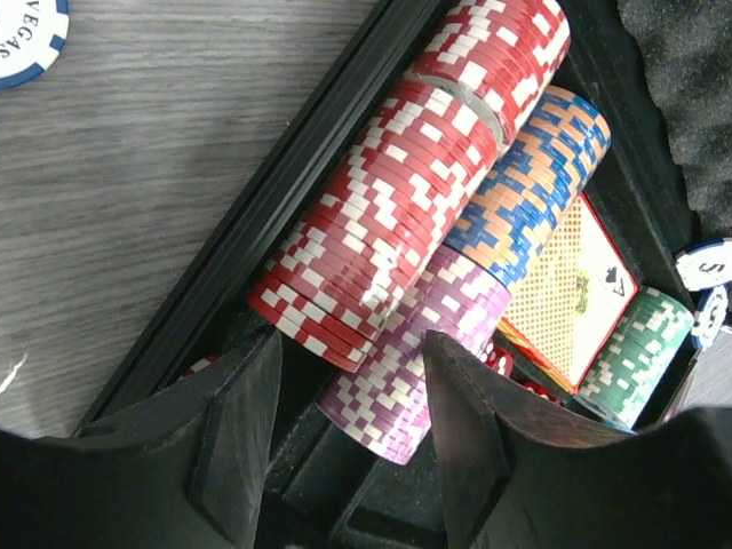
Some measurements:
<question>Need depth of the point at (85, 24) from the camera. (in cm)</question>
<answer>about 11.9 cm</answer>
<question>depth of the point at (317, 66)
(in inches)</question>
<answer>about 6.1 in</answer>
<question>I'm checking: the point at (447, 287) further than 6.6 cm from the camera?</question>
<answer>yep</answer>
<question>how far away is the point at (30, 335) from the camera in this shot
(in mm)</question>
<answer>about 132 mm</answer>
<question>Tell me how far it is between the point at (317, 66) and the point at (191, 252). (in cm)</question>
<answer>about 7.0 cm</answer>
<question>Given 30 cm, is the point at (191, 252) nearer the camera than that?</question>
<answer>yep</answer>
